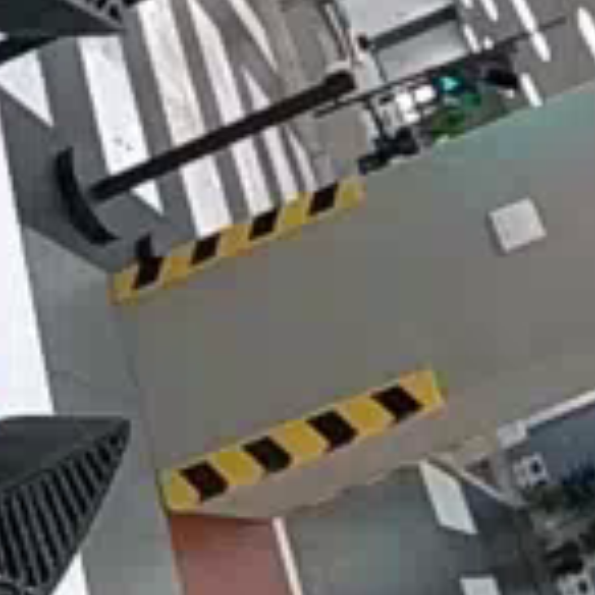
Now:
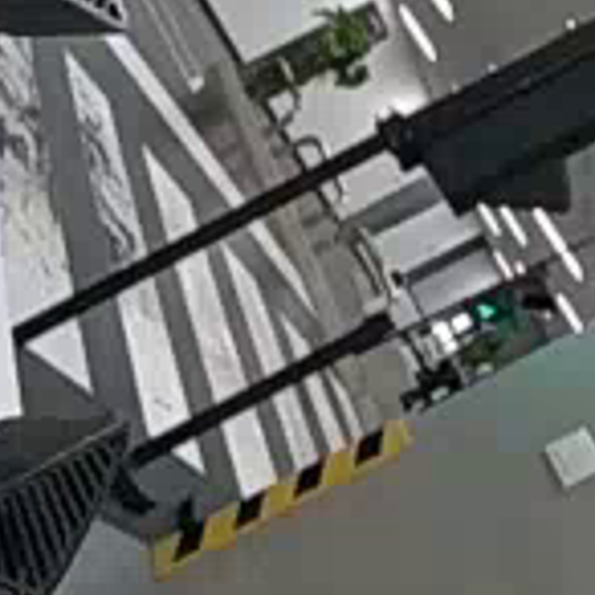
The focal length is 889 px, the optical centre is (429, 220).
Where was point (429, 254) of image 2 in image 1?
[398, 21]
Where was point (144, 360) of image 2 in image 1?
[104, 100]
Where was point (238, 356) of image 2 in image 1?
[198, 104]
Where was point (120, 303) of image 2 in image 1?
[80, 40]
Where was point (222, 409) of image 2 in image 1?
[180, 154]
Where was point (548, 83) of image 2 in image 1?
out of view
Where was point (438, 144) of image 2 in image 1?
out of view
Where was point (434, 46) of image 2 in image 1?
out of view
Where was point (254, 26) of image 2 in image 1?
out of view
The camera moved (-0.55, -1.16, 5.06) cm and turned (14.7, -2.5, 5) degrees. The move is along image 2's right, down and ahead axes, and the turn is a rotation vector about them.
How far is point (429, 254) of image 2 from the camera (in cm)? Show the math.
In image 1: (398, 21)
Lens distortion: small
With the camera's turn undone = (398, 21) rotated by (-14.7, 2.5, -5) degrees = (430, 254)
Shift in x = 430 - 429 = 1 px, too small to triangulate
Depth by eye: about 1039.0 cm
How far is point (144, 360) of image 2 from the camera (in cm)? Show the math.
In image 1: (104, 100)
Lens distortion: small
With the camera's turn undone = (104, 100) rotated by (-14.7, 2.5, -5) degrees = (148, 356)
Shift in x = 148 - 144 = 4 px, too small to triangulate
Depth by eye: about 324.1 cm
